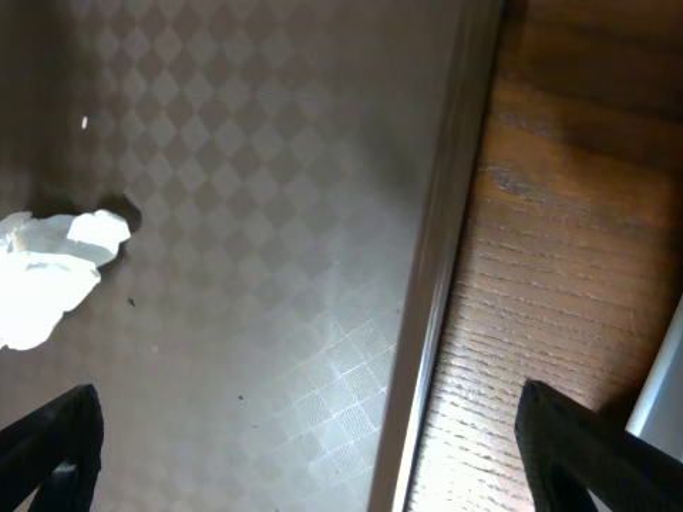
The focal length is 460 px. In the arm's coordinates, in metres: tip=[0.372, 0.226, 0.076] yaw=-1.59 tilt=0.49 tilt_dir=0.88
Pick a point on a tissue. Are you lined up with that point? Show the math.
Tissue: at (50, 251)
Going straight down, the gripper lands at: (402, 321)
Gap right in the image: about -0.164 m
Gap up in the image: about 0.019 m
Image right, in the arm's axes = (cos(yaw), sin(yaw)) = (cos(-1.59), sin(-1.59)) = (-0.019, -1.000)
Image up, in the arm's axes = (-sin(yaw), cos(yaw)) = (1.000, -0.019)
Move = gap right * image right + gap up * image up = -0.164 * (-0.019, -1.000) + 0.019 * (1.000, -0.019) = (0.022, 0.164) m
Target = tip + move = (0.372, 0.226) + (0.022, 0.164) = (0.394, 0.390) m
Distance to move = sqrt(0.022^2 + 0.164^2) = 0.165 m
Lined up (within 0.02 m)? 0.165 >= 0.02, so no
